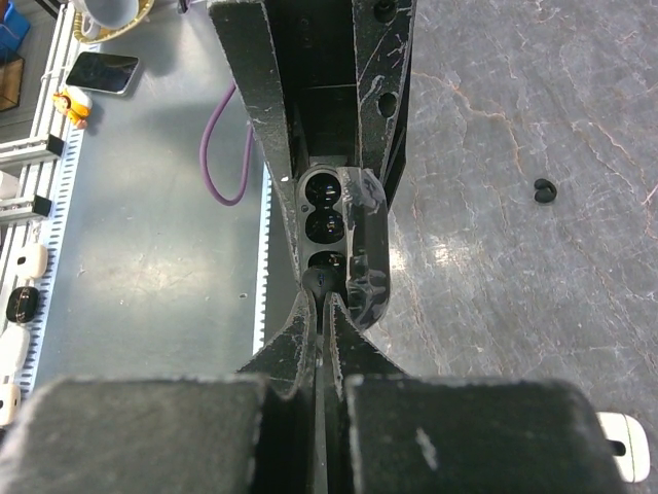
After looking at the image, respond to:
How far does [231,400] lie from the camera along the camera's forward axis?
0.03m

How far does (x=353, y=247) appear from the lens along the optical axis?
0.14 metres

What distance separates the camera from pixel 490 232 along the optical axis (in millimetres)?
435

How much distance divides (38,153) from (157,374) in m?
0.43

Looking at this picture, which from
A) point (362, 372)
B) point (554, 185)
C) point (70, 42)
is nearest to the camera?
point (362, 372)

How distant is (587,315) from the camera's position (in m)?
0.39

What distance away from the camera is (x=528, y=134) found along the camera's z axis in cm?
45.0

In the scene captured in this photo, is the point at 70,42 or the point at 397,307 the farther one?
the point at 70,42

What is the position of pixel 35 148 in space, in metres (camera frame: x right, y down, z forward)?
(-0.478, -0.162, 0.651)

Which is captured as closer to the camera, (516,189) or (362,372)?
(362,372)

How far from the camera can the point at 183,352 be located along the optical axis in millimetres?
504

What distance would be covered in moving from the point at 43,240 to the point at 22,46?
2.44 m

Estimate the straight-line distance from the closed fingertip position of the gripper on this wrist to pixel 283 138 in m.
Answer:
0.07

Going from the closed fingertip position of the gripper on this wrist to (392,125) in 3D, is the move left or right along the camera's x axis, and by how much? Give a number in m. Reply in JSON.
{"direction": "right", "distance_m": 0.028}

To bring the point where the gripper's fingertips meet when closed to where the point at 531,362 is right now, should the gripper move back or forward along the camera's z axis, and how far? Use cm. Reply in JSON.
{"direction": "forward", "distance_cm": 24.2}

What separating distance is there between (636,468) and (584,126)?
13.14 inches

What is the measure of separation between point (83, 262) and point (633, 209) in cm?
69.7

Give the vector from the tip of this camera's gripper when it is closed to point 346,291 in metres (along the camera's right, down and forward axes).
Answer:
(0.009, -0.004, 0.004)

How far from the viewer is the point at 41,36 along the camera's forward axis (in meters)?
2.28

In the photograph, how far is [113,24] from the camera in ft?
2.10

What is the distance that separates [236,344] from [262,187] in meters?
0.20

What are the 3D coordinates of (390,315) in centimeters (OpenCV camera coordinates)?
(6.9, 7.4, 44.4)

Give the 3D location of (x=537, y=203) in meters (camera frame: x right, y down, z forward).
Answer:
(0.225, -0.048, 0.428)

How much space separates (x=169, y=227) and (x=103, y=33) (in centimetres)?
37.1

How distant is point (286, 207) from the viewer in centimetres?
17.4

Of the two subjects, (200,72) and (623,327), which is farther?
(200,72)

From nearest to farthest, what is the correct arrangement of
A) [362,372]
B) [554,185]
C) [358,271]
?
[362,372] < [358,271] < [554,185]
